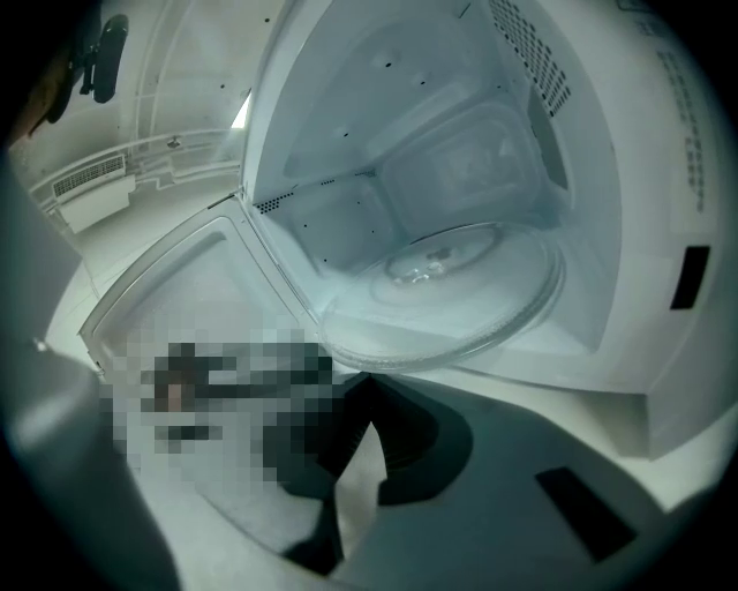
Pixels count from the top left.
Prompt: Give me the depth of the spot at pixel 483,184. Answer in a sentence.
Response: It's roughly 21.2 centimeters from the lens.

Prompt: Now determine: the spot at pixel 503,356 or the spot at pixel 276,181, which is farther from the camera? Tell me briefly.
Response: Probably the spot at pixel 276,181.

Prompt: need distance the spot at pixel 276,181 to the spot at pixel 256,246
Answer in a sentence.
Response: I get 8.9 centimeters.

